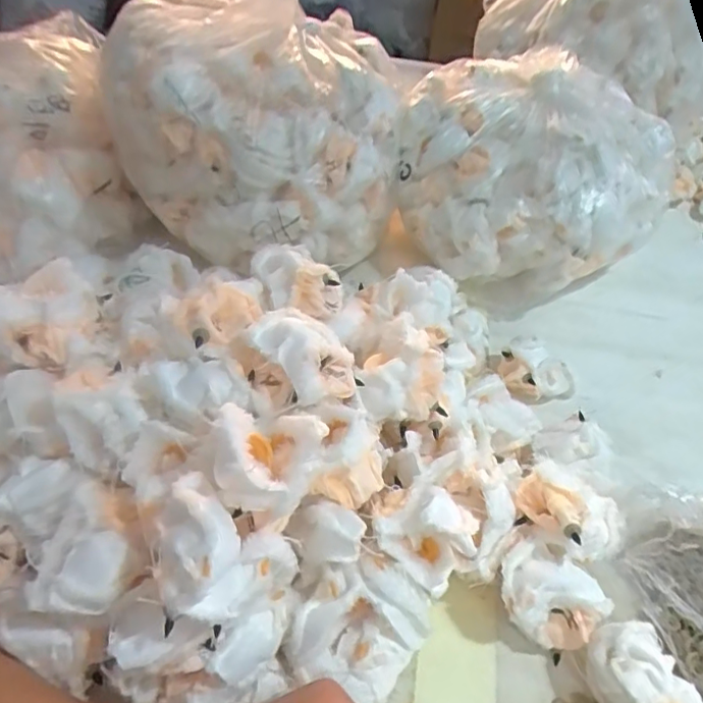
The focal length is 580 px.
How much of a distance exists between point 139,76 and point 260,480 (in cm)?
35.1

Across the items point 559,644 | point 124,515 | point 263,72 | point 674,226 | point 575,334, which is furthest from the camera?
point 674,226

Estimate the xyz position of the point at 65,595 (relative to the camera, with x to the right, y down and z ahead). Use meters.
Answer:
(-0.131, 0.112, 0.265)

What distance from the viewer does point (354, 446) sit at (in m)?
0.304

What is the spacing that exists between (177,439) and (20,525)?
8.7 centimetres

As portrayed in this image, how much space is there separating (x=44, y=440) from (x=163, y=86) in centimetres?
27.0

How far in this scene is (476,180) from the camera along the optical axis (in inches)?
19.71

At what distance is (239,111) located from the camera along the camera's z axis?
454 mm

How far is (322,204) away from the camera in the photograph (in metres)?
0.472

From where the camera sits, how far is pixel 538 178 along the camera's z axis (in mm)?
484

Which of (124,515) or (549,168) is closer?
(124,515)

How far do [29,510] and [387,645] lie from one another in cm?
19.4

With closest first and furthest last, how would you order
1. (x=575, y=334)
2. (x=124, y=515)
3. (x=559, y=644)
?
(x=124, y=515) → (x=559, y=644) → (x=575, y=334)

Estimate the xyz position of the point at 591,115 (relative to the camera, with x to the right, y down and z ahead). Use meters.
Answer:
(0.214, -0.211, 0.517)

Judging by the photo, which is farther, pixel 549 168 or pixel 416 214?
pixel 416 214

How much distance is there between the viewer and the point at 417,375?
0.337 m

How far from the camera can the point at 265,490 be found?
25.3cm

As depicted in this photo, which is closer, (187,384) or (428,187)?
(187,384)

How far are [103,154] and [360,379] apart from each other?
33.9 cm

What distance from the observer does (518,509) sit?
335 millimetres

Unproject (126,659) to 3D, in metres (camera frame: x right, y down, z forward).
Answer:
(-0.100, 0.138, 0.258)

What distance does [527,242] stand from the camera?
0.492 meters

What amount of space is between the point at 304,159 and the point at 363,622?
336 millimetres
